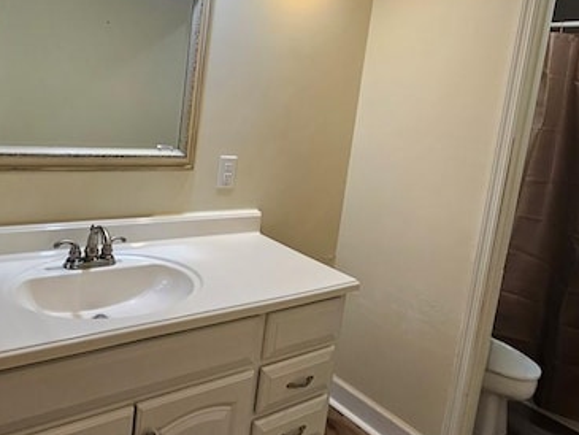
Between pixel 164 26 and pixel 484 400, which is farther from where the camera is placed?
pixel 484 400

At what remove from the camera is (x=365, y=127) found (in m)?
2.31

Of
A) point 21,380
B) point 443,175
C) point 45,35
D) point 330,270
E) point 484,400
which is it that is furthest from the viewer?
point 484,400

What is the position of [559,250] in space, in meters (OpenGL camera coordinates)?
(1.24, -0.13, -2.66)

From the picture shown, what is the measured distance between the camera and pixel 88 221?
5.18 ft

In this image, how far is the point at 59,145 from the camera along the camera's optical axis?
146cm

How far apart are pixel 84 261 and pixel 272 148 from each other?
892 mm

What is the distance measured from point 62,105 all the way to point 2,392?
2.74 ft

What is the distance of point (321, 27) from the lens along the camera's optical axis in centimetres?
205

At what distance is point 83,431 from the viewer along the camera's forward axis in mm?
1157

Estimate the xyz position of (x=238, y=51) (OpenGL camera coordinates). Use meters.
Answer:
(-0.19, 0.61, -1.80)

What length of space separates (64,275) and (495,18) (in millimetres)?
1688

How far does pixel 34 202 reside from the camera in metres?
1.45

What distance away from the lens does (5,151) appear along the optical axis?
134 cm

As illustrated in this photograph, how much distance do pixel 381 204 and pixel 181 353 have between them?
1263mm

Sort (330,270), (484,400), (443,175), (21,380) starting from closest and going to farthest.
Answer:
(21,380) < (330,270) < (443,175) < (484,400)

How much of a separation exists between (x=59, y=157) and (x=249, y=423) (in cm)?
96

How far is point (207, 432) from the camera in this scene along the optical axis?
4.70ft

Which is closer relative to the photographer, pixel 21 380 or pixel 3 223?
pixel 21 380

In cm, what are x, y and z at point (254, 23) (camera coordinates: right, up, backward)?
(-13, 72, -182)

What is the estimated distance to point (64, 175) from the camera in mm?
1495

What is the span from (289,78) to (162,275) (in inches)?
36.8
